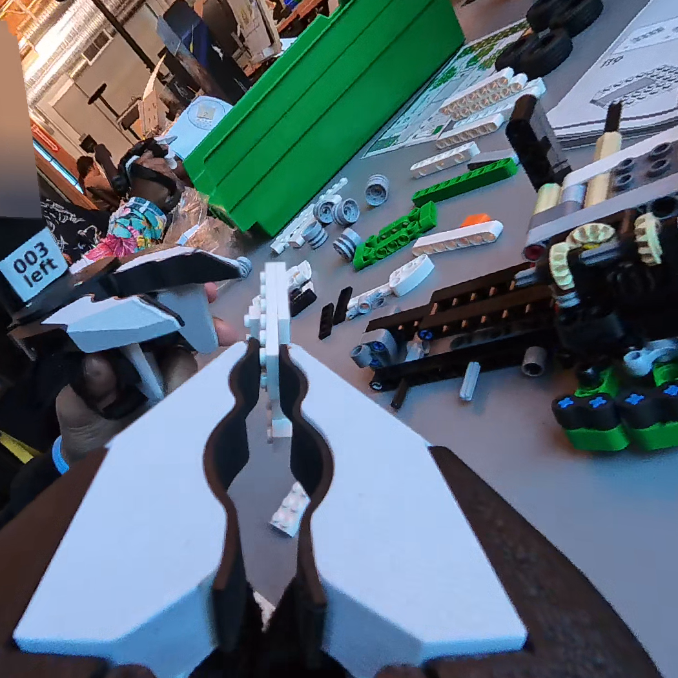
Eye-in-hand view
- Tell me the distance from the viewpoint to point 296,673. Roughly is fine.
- That's 15 centimetres.
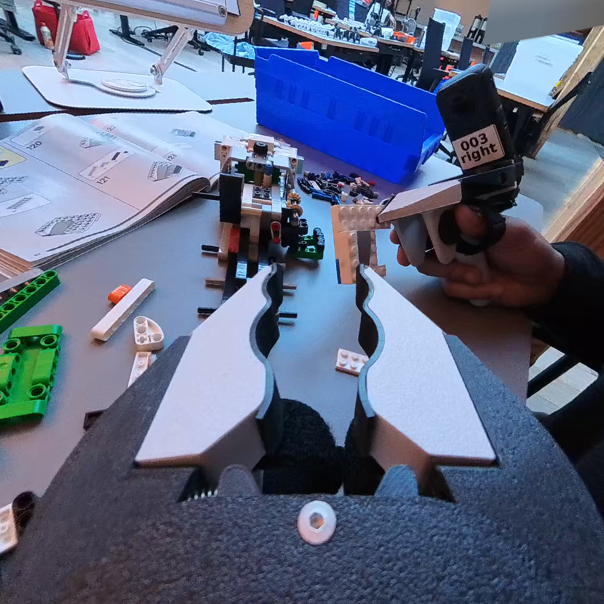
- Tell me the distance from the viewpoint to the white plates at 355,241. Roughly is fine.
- That's 19 centimetres.
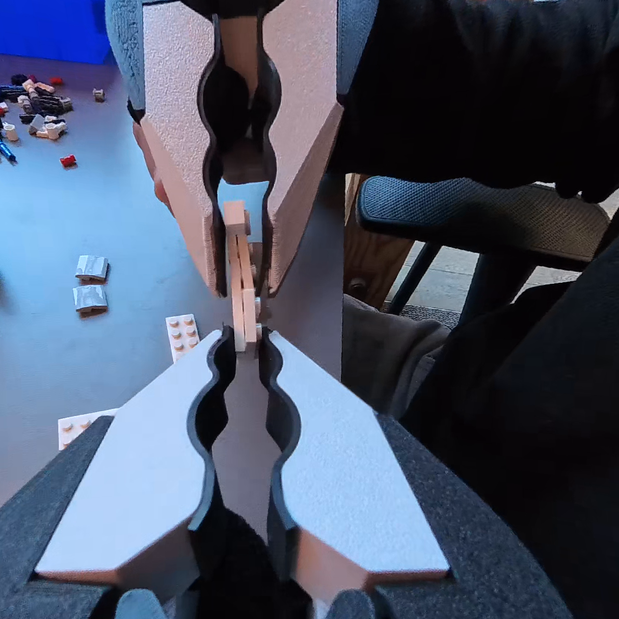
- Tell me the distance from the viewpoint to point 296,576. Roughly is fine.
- That's 7 centimetres.
